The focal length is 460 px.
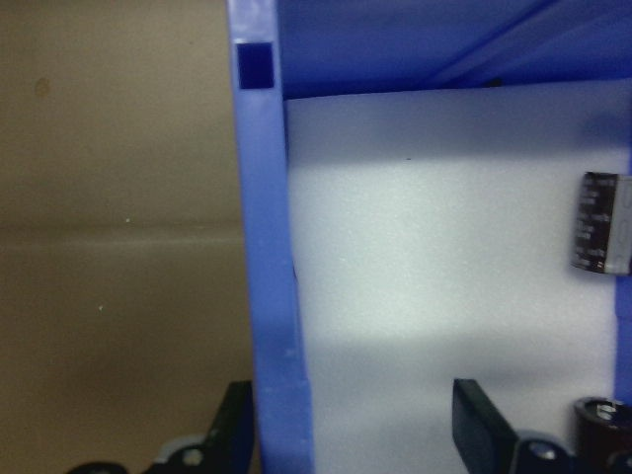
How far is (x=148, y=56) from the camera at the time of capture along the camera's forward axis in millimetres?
240

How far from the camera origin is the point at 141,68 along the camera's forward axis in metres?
0.24

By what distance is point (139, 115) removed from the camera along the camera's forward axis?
0.24m

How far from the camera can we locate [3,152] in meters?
0.24

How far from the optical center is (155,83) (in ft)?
0.79

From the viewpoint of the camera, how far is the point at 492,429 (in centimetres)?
12.0

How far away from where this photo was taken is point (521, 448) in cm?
11.1

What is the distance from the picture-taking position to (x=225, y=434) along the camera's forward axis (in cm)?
12.0

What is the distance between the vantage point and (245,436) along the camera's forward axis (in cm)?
13.5

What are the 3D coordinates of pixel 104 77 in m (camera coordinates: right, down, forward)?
(-0.114, -0.084, 0.240)
